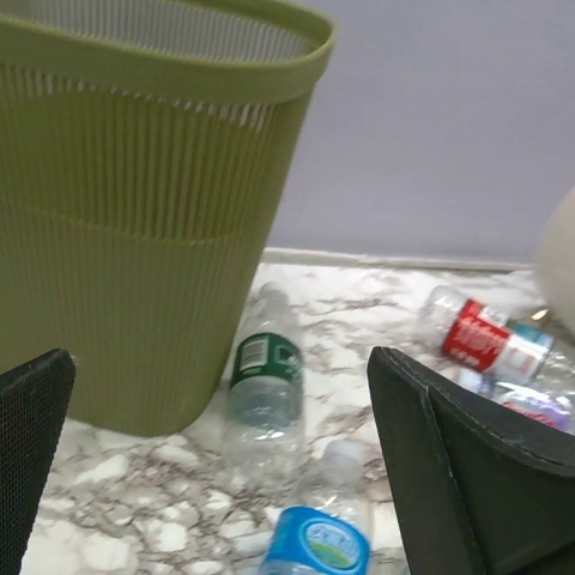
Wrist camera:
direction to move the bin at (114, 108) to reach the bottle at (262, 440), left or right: right
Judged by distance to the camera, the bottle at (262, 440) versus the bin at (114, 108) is farther.
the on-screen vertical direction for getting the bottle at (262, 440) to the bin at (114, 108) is up
